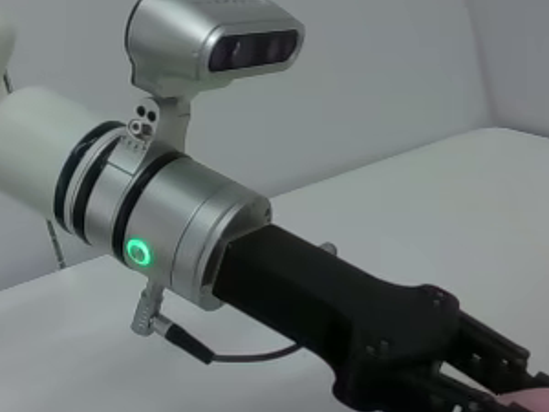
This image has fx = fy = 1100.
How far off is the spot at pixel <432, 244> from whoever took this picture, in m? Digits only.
0.759
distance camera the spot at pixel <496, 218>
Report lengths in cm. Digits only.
77.7
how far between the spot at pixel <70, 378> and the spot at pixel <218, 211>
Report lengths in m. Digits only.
0.246
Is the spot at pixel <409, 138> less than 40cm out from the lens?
no
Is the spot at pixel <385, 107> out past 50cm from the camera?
yes
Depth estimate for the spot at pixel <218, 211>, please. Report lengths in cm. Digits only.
48.5
